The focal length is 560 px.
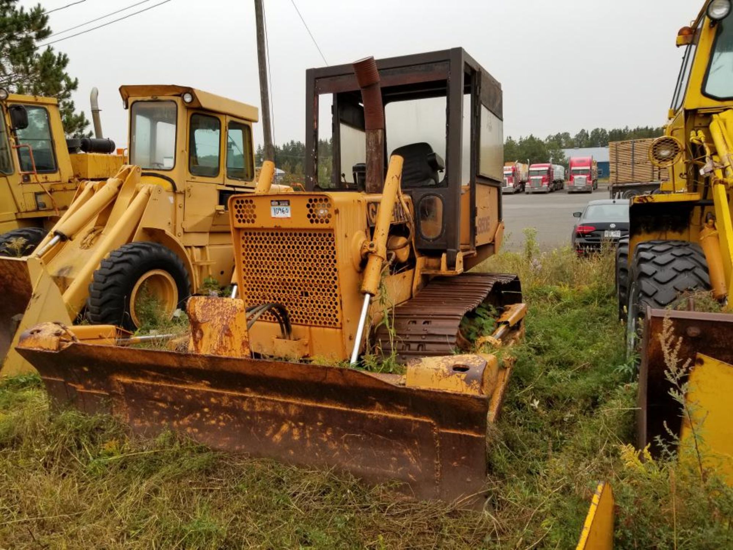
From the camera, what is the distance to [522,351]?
14.1 feet

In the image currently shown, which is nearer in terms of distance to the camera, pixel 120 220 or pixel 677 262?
pixel 677 262

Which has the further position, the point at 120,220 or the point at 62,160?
the point at 62,160

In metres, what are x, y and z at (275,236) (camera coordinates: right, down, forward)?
(-0.57, -0.24, 3.55)

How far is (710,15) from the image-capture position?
163 inches

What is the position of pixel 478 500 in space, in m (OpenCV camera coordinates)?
(0.51, 1.03, 2.56)

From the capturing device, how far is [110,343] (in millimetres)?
3684

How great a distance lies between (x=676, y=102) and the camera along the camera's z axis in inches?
208

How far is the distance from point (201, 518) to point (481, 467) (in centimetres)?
131

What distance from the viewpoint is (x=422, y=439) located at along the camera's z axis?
8.63 feet

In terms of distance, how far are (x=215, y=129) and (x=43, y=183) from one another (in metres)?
3.03

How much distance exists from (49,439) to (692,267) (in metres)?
4.11

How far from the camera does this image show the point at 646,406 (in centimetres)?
250

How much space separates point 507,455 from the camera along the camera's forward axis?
311cm

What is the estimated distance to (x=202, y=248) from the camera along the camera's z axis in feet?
23.9

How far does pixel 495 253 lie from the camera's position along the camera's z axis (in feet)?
19.4

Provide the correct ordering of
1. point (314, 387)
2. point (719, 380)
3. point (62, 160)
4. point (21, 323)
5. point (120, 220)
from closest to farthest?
point (719, 380) < point (314, 387) < point (21, 323) < point (120, 220) < point (62, 160)

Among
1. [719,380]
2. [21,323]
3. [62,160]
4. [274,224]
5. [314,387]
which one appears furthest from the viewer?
[62,160]

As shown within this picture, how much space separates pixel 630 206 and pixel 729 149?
1.15m

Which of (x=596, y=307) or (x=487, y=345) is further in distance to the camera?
(x=596, y=307)

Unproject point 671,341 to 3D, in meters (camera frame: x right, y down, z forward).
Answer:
(1.25, 0.27, 2.31)

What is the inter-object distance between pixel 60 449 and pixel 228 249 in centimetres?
456

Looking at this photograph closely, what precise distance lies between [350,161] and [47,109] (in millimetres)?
5941
